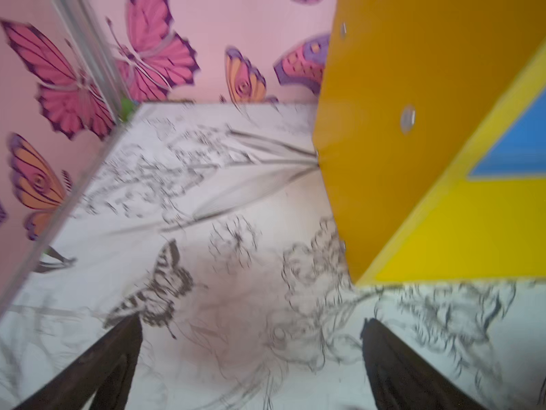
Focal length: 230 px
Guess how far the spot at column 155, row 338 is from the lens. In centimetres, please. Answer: 19 centimetres
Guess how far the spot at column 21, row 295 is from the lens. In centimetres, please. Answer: 20 centimetres
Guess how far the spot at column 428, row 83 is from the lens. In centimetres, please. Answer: 12 centimetres
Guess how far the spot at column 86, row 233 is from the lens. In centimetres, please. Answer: 24 centimetres
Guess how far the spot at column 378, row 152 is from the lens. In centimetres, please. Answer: 17 centimetres
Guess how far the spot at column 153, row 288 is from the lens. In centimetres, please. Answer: 21 centimetres
